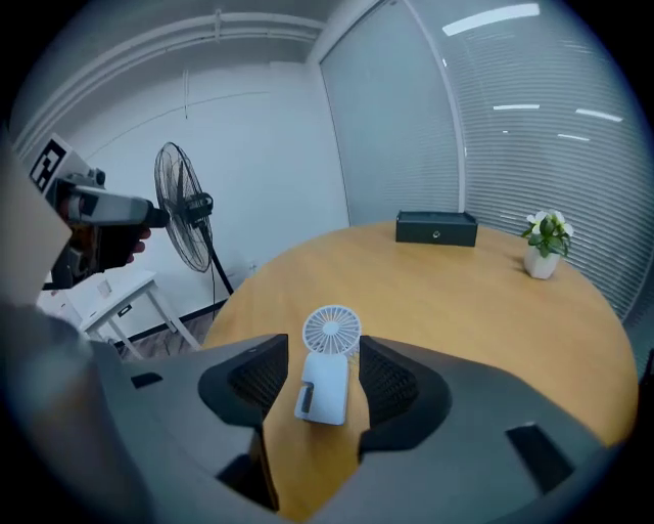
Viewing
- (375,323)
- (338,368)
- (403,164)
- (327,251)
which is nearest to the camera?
(338,368)

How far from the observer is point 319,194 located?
158.6 centimetres

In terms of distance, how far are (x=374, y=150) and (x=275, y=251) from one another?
4.423 ft

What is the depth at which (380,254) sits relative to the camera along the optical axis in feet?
1.425

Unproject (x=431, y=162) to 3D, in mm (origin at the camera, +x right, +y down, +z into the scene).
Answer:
(629, -575, 723)

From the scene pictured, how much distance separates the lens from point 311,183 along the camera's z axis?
1528 mm

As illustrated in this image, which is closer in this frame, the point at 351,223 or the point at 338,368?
the point at 338,368

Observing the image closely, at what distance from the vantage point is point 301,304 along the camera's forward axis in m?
0.301

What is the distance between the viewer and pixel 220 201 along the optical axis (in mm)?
1306

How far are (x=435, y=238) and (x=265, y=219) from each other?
1.492 metres

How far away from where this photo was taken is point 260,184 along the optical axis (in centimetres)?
138.5

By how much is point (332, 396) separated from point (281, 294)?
25.3 cm

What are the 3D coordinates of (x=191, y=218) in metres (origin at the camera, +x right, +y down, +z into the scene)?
(-0.811, -0.246, 0.748)

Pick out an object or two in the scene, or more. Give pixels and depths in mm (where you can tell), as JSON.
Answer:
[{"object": "fan", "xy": [327, 359], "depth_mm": 157}, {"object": "grille", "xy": [332, 331]}]

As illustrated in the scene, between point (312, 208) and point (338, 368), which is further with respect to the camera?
point (312, 208)

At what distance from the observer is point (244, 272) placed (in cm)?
161.3

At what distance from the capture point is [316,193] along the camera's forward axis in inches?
62.01

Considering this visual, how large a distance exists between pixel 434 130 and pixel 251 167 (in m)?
1.522
